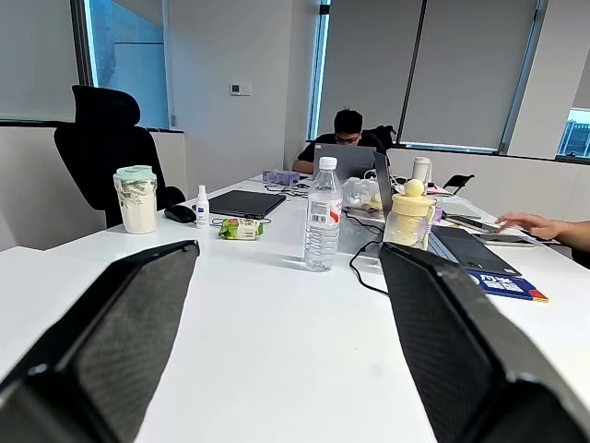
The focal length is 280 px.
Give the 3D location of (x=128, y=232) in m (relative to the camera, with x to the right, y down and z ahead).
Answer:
(-0.422, -0.008, 0.693)

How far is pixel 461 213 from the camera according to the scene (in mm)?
1044

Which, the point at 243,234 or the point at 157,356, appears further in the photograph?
the point at 243,234

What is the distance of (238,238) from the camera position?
685 millimetres

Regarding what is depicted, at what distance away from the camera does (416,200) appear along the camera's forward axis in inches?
20.43

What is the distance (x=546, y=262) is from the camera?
0.67 meters

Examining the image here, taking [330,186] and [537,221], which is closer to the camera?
[330,186]

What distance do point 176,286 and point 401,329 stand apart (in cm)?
6.9

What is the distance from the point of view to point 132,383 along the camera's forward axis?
63 mm

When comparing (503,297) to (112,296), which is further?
(503,297)

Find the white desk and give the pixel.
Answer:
(276, 351)

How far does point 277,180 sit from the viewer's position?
1.47 m

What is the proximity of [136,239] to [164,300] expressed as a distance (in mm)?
694

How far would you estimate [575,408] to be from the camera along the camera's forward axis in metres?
0.04

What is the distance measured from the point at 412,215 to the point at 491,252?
0.33 m

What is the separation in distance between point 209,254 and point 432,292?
600mm

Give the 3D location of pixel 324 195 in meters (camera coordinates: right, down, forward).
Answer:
(0.046, -0.073, 0.505)

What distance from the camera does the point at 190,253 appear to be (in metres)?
0.09
